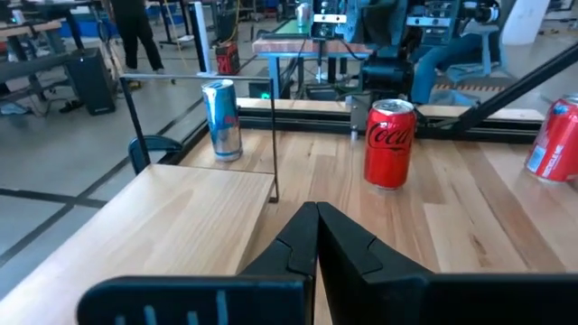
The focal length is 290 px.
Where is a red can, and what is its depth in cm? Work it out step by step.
Pixel: (390, 131)
Opposite edges: (382, 187), (394, 99)
Span in the image = √((394 - 382)² + (187 - 99)²) = 89 px
Actual span ≈ 12.8 cm
Depth = focal length × actual span / span in the image = 290 × 12.8 / 89 = 41.7 cm
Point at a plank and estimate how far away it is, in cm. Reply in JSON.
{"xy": [173, 227], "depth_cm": 32.6}
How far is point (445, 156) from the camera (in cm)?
51.9
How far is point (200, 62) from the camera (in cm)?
424.6
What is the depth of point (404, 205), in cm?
41.2
